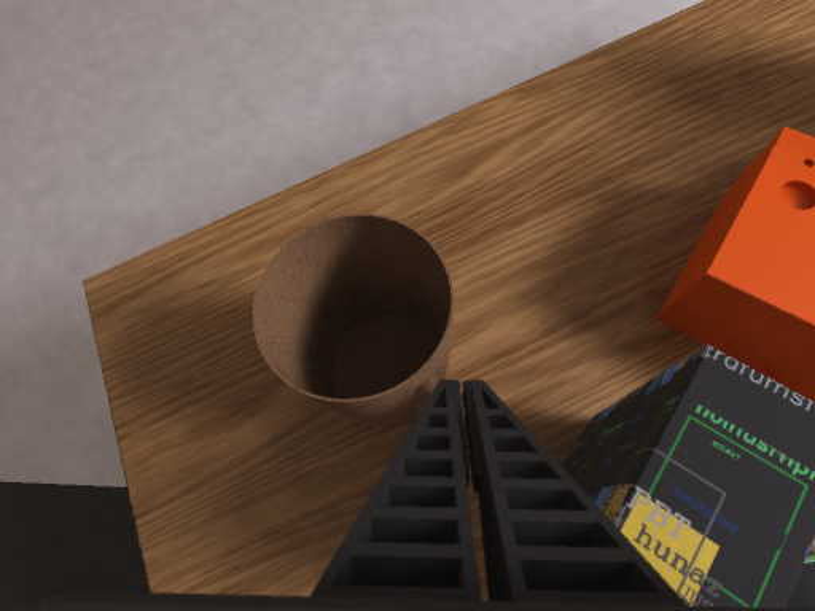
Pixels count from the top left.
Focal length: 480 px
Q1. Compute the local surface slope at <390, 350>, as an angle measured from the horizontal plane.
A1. around 0 deg

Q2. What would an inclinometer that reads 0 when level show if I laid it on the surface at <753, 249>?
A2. around 0 deg

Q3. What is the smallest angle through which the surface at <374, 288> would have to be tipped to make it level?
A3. around 86 deg

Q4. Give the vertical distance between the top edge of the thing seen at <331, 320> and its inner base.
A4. around 9.9 cm

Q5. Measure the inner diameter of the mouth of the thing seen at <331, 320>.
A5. around 7.6 cm

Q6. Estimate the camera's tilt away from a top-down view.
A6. around 23 deg

